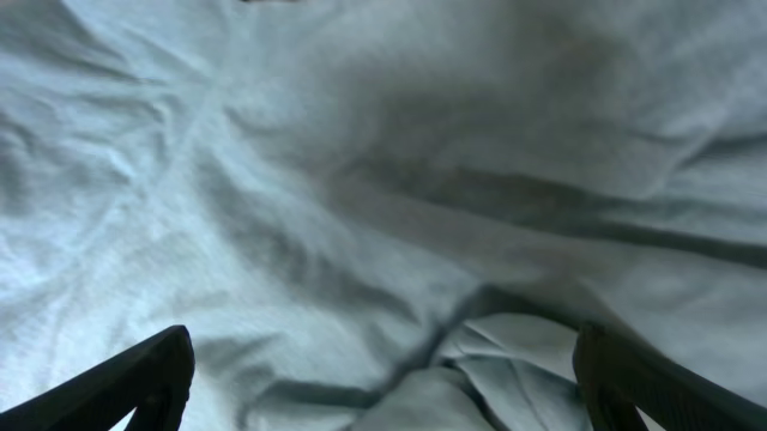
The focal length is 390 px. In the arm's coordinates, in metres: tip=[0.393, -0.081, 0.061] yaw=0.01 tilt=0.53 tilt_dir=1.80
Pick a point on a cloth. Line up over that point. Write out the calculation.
Cloth: at (300, 167)
Going straight down, the gripper lands at: (401, 311)
Error right in the picture: about -0.044 m
Error up in the picture: about 0.062 m
Picture right, in the arm's axes = (cos(yaw), sin(yaw)) = (cos(0.01), sin(0.01)) = (1.000, 0.010)
Picture up, in the arm's axes = (-sin(yaw), cos(yaw)) = (-0.010, 1.000)
Move = error right * picture right + error up * picture up = -0.044 * (1.000, 0.010) + 0.062 * (-0.010, 1.000) = (-0.045, 0.062) m
Goal = tip + move = (0.393, -0.081) + (-0.045, 0.062) = (0.348, -0.019) m
Length of the move = sqrt((-0.045)^2 + 0.062^2) = 0.077 m
Lined up already (within 0.02 m)? 0.077 >= 0.02, so no
